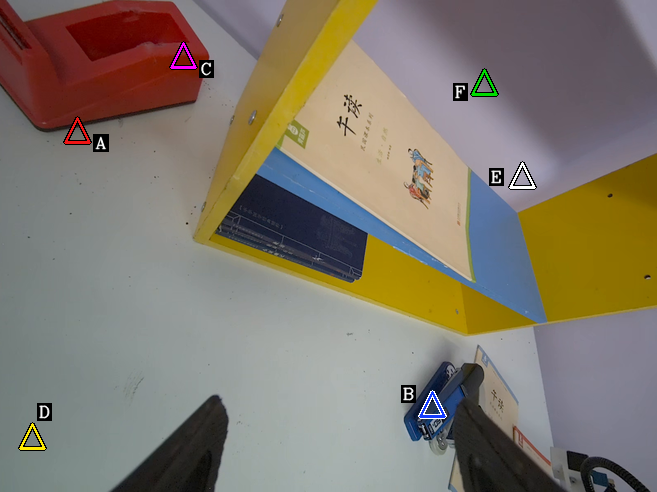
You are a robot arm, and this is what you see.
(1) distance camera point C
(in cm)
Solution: Looking through the camera, point C is about 27.6 centimeters away.
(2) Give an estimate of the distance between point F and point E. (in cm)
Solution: Between point F and point E, the distance is 20.2 centimeters.
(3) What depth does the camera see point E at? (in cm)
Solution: Point E appears at a camera distance of 52.7 centimeters.
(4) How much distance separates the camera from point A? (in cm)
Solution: Point A lies at roughly 26.6 centimeters from the camera.
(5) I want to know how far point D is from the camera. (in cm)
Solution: The distance between the lens and point D is 18.9 centimeters.
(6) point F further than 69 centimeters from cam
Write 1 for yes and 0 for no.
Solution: 0
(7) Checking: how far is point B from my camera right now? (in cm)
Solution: The camera is separated from point B by 38.6 centimeters.
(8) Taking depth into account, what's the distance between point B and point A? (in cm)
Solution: The straight-line distance between point B and point A is 50.8 centimeters.
